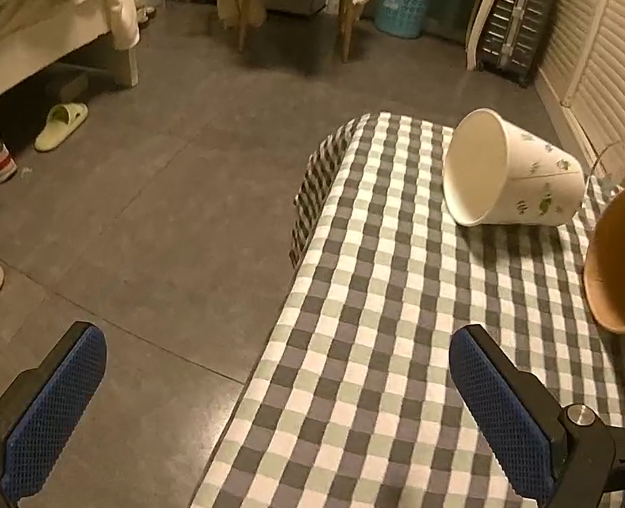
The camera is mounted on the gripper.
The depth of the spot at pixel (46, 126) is 1.05 metres.
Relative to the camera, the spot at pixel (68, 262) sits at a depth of 0.78 metres.
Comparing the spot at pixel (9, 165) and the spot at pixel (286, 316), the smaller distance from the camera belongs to the spot at pixel (286, 316).
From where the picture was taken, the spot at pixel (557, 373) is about 0.19 metres away.
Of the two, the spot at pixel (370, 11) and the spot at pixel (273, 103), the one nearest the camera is the spot at pixel (273, 103).
